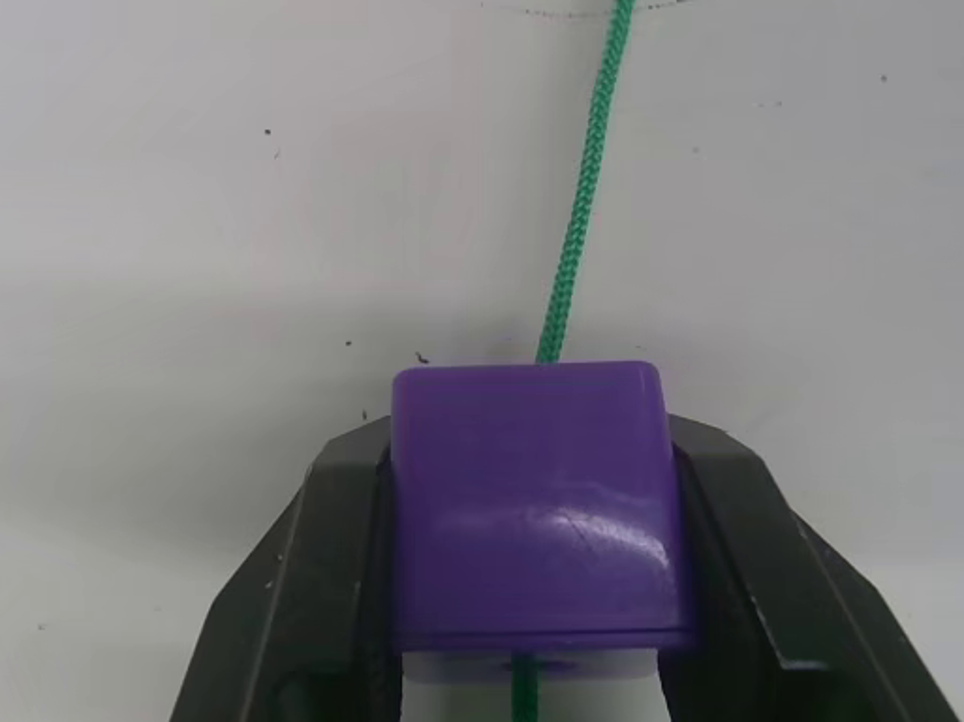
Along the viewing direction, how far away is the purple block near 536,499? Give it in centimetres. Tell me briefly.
The distance between the lens and the purple block near 536,499 is 7.2 centimetres.
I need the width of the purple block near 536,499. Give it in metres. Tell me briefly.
From the image, the width of the purple block near 536,499 is estimated at 0.027 metres.
